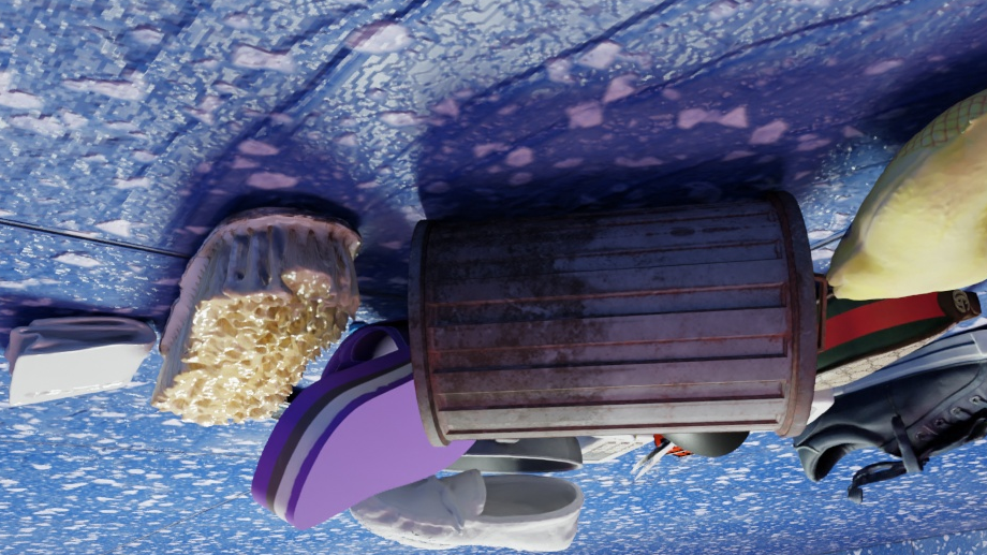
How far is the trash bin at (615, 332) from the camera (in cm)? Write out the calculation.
Opposite edges: (409, 321), (818, 314)
Actual size across the view ≈ 21.9 cm
Size in the image = √((818 − 409)² + (321 − 314)²) = 409 px
Focal length ≈ 980 px
Distance = focal length × actual size ÷ size in the image = 980 × 21.9 ÷ 409 = 52.5 cm
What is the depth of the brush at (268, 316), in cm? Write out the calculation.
Opposite edges: (259, 208), (257, 418)
Actual size across the view ≈ 12.7 cm
Size in the image = √((259 − 257)² + (418 − 208)²) = 210 px
Distance = focal length × actual size ÷ size in the image = 980 × 12.7 ÷ 210 = 59.3 cm
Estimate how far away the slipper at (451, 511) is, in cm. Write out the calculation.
Opposite edges: (351, 508), (580, 512)
Actual size across the view ≈ 22.7 cm
Size in the image = √((580 − 351)² + (512 − 508)²) = 229 px
Distance = focal length × actual size ÷ size in the image = 980 × 22.7 ÷ 229 = 97.1 cm
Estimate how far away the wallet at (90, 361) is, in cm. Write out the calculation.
Opposite edges: (5, 356), (157, 334)
Actual size across the view ≈ 10.3 cm
Size in the image = √((157 − 5)² + (356 − 334)²) = 154 px
Distance = focal length × actual size ÷ size in the image = 980 × 10.3 ÷ 154 = 65.5 cm
